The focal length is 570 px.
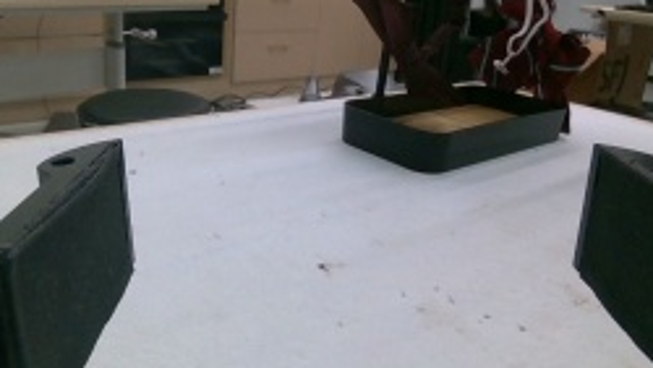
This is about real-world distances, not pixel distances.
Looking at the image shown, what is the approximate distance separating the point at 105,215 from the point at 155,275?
0.540ft

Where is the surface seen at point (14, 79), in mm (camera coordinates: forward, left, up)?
(1718, 991, 331)

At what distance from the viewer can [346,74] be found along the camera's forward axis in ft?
10.083

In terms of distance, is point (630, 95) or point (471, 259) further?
point (630, 95)

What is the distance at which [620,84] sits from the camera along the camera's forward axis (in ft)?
7.520

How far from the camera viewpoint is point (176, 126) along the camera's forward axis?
44.6 centimetres

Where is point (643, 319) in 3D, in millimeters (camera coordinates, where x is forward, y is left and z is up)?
(85, -46, -19)

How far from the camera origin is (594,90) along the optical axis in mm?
2221

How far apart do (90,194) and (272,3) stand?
291.5 centimetres

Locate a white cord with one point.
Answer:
(531, 3)

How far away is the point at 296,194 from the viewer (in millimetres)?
344

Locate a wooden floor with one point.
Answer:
[458,121]

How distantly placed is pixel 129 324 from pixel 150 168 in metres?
0.165

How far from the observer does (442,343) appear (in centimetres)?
22.4

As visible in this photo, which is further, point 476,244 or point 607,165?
point 476,244

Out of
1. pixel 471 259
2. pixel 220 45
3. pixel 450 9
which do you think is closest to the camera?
pixel 471 259

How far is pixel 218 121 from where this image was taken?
1.548 ft

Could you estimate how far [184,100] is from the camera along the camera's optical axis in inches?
54.17

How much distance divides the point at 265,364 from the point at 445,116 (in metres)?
0.361
